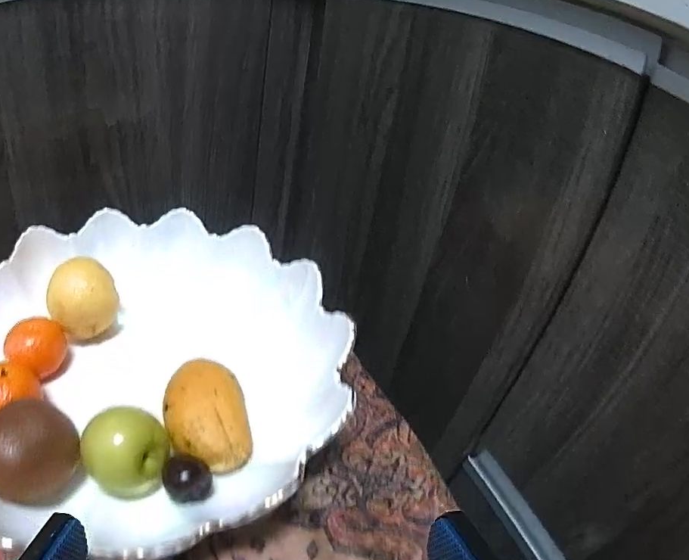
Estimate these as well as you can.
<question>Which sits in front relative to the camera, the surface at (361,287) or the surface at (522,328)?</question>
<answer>The surface at (522,328).</answer>
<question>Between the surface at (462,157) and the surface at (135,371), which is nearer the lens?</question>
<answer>The surface at (135,371).</answer>
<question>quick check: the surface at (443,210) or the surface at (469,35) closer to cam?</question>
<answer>The surface at (469,35).</answer>
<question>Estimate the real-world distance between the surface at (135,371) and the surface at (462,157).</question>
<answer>About 28.9 cm.</answer>
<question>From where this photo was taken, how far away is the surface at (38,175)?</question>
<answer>About 41.8 cm.</answer>
